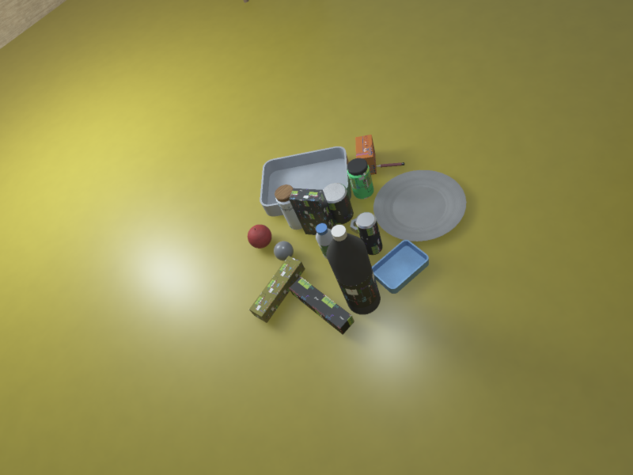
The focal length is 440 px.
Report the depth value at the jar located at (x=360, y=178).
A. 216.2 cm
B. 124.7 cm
B.
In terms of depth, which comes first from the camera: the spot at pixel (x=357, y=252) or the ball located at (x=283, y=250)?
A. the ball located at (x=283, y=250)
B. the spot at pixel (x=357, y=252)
B.
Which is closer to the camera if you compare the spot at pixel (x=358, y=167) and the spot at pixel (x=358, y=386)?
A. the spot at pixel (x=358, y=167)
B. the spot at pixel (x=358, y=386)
B.
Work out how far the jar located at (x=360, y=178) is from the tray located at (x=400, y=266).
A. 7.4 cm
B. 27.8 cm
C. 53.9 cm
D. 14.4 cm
B.
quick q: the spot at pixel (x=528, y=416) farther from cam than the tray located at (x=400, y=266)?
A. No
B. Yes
A.
